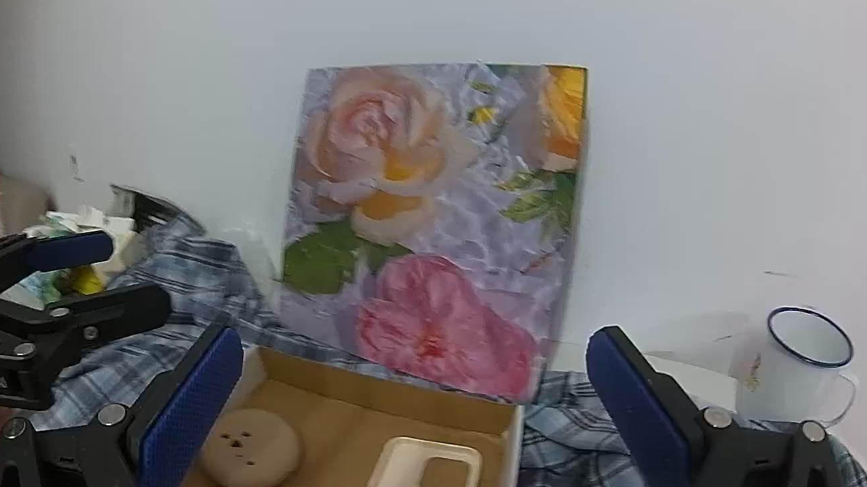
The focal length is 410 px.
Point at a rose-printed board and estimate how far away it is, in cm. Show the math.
Pixel: (429, 237)
Endpoints: (414, 374), (445, 65)
Apparent size = √((445 - 414)² + (374 - 65)²) = 311 px
Real size ≈ 29.4 cm
Depth = focal length × real size / apparent size = 410 × 29.4 / 311 = 38.8 cm
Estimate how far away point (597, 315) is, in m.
0.408
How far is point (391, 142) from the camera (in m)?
0.388
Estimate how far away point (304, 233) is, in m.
0.433
